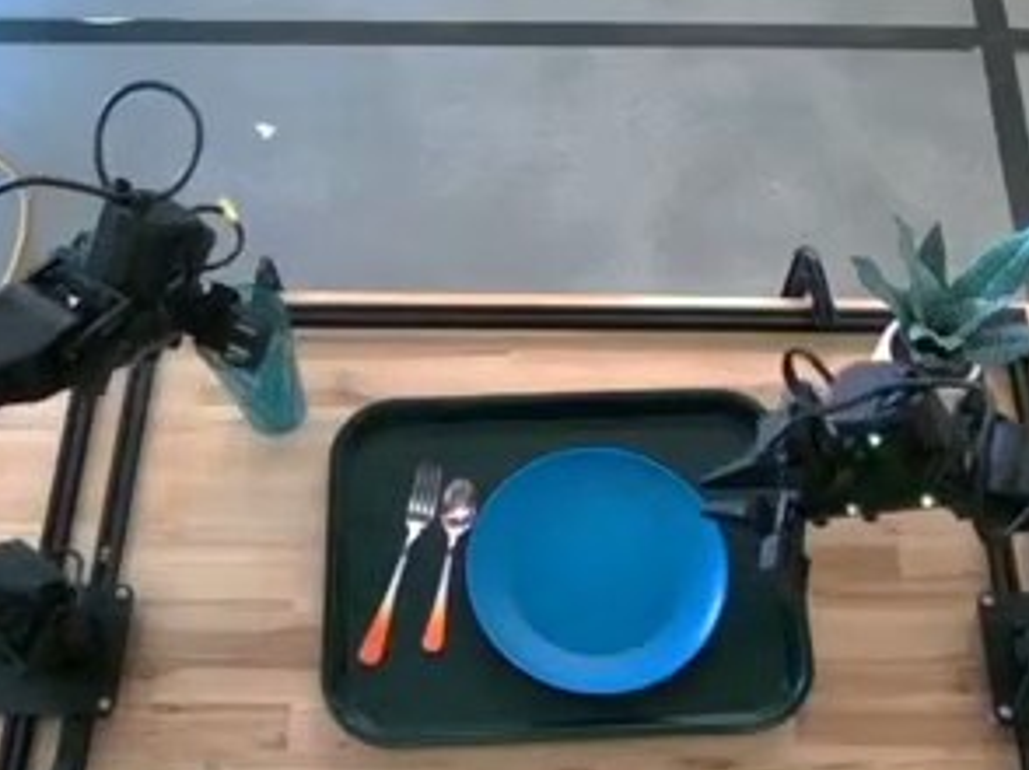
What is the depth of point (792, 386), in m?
0.921
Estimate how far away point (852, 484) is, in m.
0.844
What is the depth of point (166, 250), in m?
0.810
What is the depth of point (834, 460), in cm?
85.8
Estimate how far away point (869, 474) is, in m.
0.844
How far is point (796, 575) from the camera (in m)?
0.847
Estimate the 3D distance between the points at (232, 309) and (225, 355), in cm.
4.0
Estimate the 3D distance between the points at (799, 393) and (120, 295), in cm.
53.0
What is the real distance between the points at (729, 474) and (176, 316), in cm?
47.0
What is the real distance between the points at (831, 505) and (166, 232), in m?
0.537
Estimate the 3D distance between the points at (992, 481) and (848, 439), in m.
0.119
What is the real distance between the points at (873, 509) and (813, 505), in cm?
4.5
